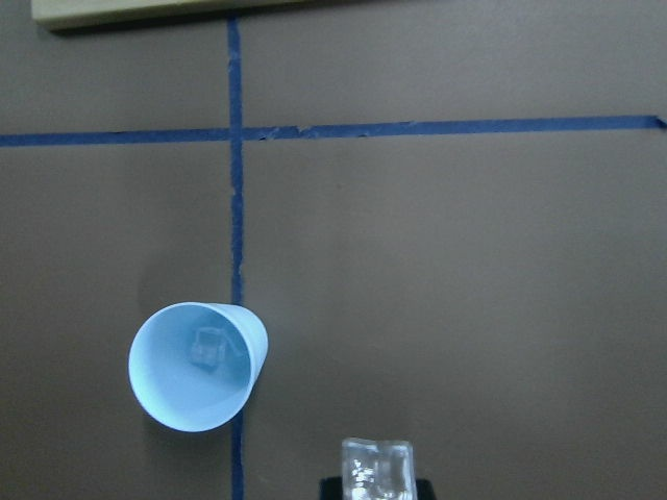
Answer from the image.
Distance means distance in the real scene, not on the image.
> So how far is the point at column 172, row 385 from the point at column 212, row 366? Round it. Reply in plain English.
Best guess: 4 cm.
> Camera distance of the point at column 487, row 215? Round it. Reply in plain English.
35 cm or so.
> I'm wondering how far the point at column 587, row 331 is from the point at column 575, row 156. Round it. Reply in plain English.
I get 13 cm.
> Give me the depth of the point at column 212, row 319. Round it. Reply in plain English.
Depth: 36 cm.
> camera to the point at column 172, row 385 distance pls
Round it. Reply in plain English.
Close to 32 cm.
